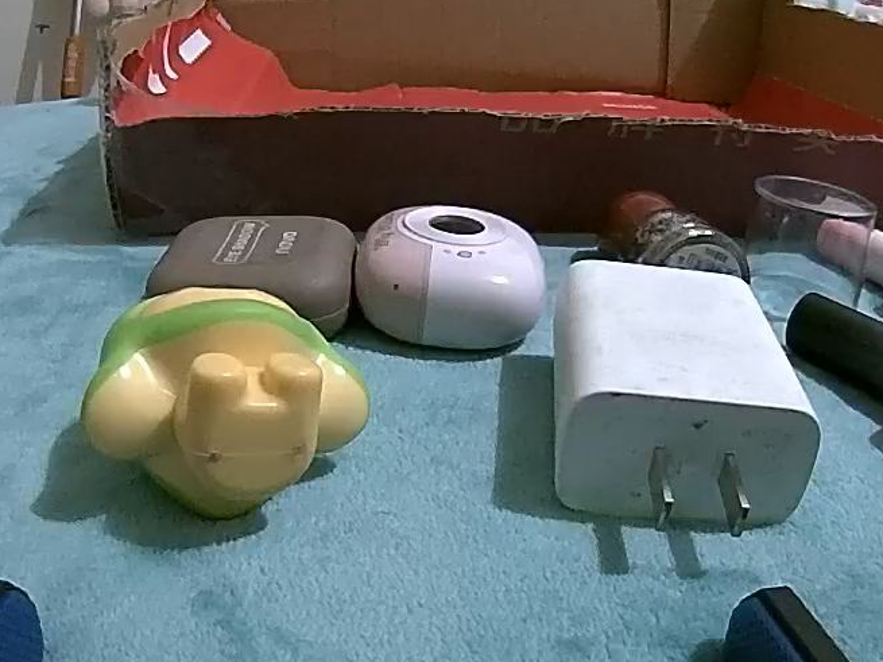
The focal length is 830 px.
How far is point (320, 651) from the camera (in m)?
0.109
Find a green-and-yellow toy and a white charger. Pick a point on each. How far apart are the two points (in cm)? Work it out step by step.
Green-and-yellow toy: at (217, 388), depth ≈ 11.8 cm
White charger: at (681, 401), depth ≈ 12.6 cm
Difference across the image ≈ 7.1 cm
Depth difference = 12.6 - 11.8 = 0.8 cm
Distance = √(difference across the image² + depth difference²) = √(7.1² + 0.8²) = 7.1 cm
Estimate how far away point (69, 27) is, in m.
1.311
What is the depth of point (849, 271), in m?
0.204
